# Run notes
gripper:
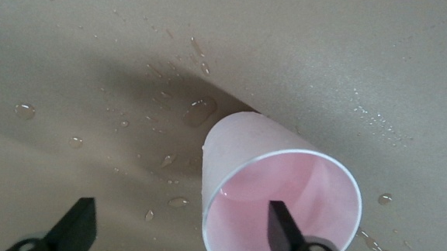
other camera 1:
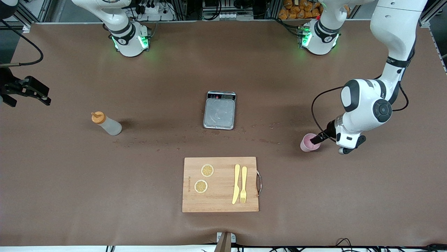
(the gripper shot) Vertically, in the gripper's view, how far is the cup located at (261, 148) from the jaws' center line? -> up by 4.4 centimeters
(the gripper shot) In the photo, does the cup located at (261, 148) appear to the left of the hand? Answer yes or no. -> no
